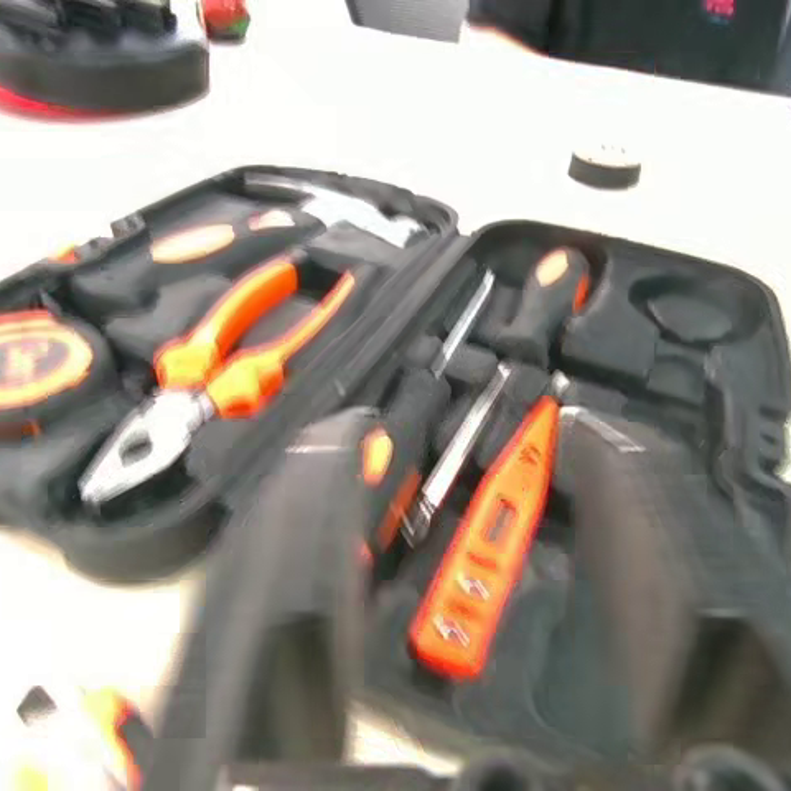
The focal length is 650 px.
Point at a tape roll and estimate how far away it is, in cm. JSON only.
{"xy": [602, 165], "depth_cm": 43.9}
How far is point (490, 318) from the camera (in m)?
0.270
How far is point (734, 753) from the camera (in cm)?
7.2
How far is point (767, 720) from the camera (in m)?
0.091
